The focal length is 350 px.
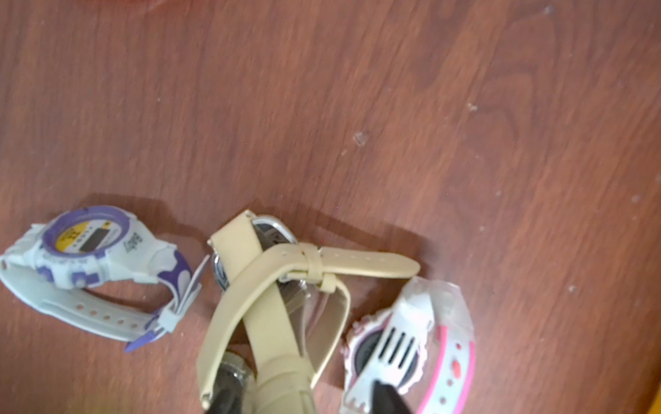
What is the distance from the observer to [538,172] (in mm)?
147

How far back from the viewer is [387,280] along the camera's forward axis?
0.15m

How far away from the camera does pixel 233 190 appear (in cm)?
13.6

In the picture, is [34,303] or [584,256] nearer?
[34,303]

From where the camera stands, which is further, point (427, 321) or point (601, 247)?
point (601, 247)

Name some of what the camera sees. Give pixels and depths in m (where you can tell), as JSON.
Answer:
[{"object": "white-purple watch", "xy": [91, 253], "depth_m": 0.110}, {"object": "beige-strap watch", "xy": [275, 310]}, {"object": "pink-white watch", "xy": [401, 353], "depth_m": 0.132}]

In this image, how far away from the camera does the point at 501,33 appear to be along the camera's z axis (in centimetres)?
13.4

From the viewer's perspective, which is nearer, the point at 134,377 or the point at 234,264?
the point at 234,264

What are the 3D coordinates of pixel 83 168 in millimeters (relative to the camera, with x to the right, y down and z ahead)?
(-94, -14, 129)

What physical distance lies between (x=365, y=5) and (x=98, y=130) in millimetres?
108

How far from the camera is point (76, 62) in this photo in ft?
0.40

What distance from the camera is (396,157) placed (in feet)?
0.46

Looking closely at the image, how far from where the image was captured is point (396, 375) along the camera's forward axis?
5.20 inches

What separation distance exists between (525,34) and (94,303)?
19.3cm

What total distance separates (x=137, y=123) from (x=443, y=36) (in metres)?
0.12

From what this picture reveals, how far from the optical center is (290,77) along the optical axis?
0.13 metres

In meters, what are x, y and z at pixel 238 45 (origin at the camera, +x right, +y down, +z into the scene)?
(-0.034, -0.055, 0.126)

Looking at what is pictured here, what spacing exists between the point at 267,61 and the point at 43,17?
0.08m
